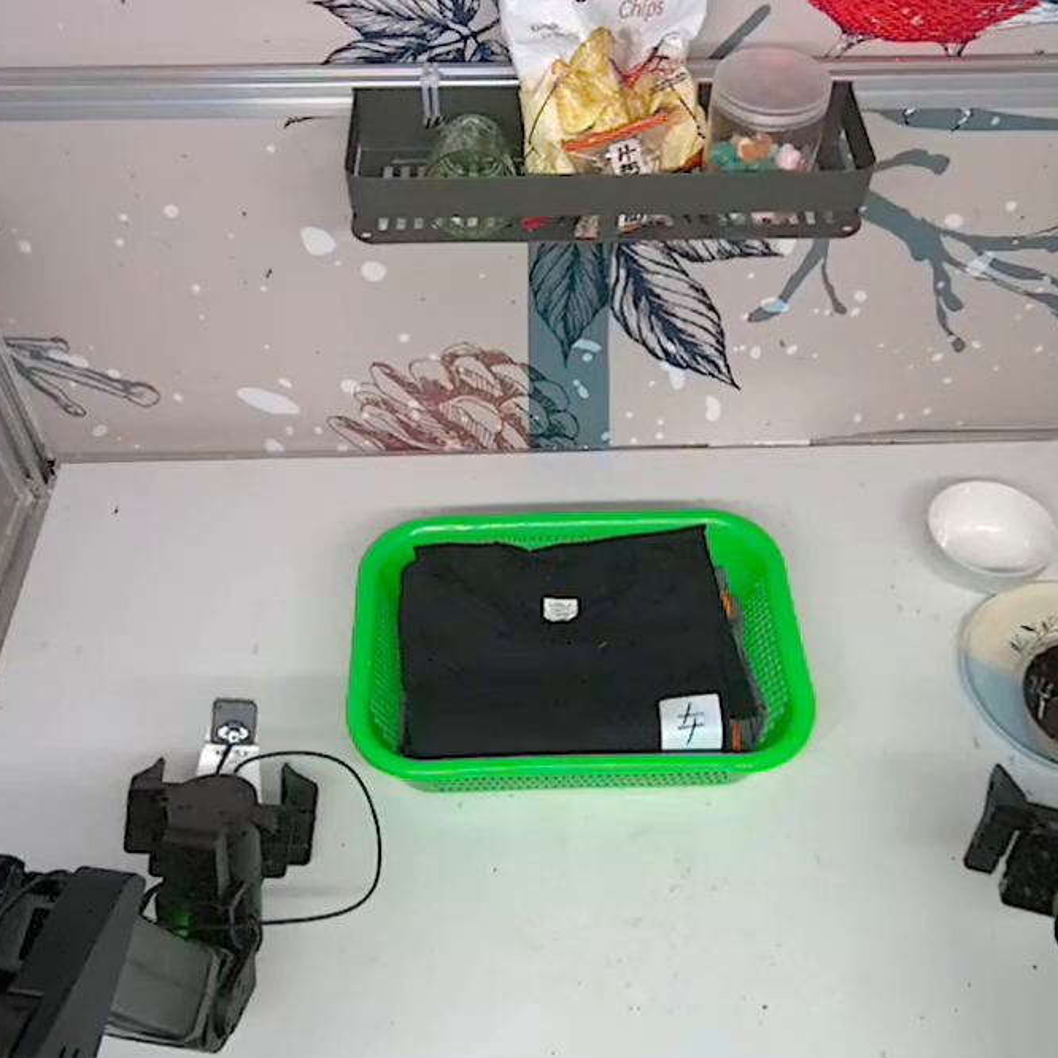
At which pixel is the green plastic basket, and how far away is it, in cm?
(766, 563), 103.0 cm
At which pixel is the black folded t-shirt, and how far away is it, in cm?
(590, 644), 101.3 cm
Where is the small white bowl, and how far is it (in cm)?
(984, 528), 112.7 cm
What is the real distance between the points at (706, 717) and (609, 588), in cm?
16.3
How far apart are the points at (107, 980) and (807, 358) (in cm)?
95.0
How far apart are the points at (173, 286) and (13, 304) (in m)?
0.16
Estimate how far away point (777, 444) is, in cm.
126.6
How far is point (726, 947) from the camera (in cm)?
89.8
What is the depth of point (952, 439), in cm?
128.8
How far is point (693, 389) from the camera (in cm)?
124.5
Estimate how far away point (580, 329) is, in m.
1.19
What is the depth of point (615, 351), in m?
1.21
